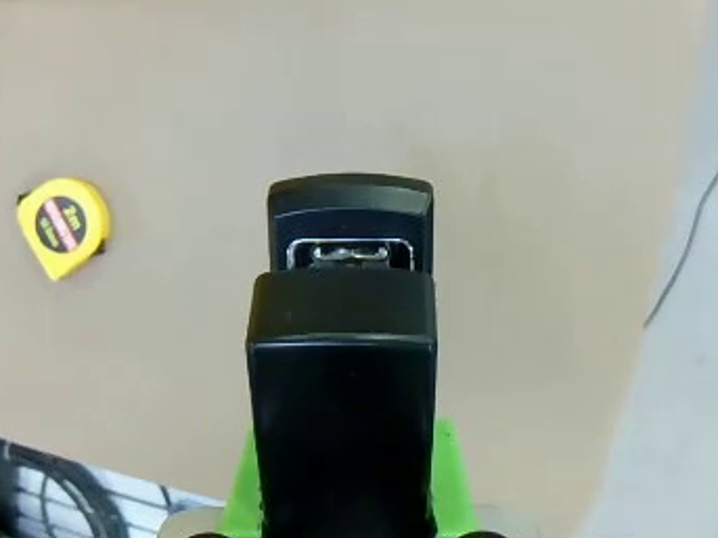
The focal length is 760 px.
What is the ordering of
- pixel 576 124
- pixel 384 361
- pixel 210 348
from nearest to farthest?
pixel 384 361 < pixel 576 124 < pixel 210 348

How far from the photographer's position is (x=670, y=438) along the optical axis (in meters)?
1.448

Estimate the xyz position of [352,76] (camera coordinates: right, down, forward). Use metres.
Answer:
(-0.004, -0.124, 0.479)

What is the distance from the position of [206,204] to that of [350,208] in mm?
383

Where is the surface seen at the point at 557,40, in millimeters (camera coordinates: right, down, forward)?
(130, -147, 468)

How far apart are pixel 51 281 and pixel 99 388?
84 mm

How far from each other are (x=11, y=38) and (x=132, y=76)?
0.102 meters

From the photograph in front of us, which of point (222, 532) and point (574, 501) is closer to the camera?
point (222, 532)

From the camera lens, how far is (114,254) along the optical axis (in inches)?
19.92

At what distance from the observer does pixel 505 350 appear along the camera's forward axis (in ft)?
1.641

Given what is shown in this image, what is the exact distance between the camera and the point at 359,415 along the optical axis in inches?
3.99

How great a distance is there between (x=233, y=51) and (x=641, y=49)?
0.271m

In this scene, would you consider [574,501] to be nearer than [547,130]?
No

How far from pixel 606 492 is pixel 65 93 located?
1.348m

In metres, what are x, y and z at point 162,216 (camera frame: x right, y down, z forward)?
(-0.133, -0.035, 0.500)

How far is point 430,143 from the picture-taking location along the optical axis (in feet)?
1.585

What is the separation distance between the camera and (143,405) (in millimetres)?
521

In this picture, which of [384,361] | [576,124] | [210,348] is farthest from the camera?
[210,348]

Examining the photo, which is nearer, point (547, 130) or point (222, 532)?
point (222, 532)

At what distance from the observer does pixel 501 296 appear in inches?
19.49

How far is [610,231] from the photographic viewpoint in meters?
0.484

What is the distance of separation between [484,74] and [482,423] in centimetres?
23.3

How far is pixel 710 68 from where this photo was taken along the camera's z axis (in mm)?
1340
